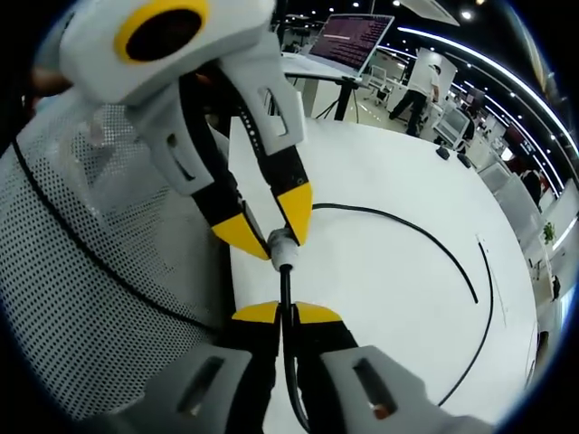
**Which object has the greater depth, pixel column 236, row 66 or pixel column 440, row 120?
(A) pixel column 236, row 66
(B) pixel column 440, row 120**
(B) pixel column 440, row 120

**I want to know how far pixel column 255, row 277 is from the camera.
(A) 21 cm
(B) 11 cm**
(A) 21 cm

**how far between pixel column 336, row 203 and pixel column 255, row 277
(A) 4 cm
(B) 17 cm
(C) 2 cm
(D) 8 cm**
(B) 17 cm

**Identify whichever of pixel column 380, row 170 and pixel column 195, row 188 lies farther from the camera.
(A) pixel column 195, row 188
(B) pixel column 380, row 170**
(B) pixel column 380, row 170

